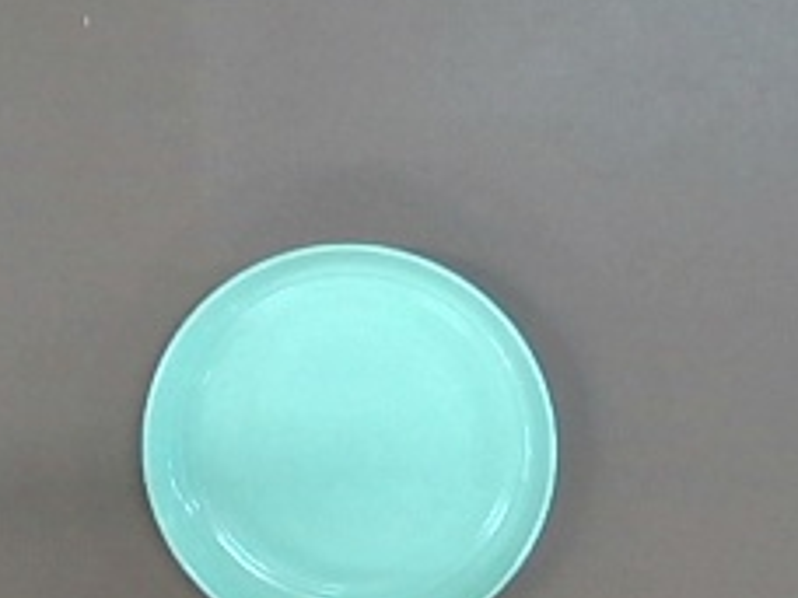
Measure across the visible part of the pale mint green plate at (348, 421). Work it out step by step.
Actual size ≈ 19.6 cm
Edge pixels: (145, 447), (554, 447)
Size in pixels = 554 − 145 = 409 px
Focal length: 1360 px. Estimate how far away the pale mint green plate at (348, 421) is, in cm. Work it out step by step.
Distance = focal length × actual size / size in pixels = 1360 × 19.6 / 409 = 65.2 cm
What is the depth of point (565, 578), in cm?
68.1
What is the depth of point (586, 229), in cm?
64.7
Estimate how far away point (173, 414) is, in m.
0.655
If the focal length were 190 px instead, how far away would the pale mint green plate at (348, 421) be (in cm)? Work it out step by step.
Distance = focal length × actual size / size in pixels = 190 × 19.6 / 409 = 9.1 cm
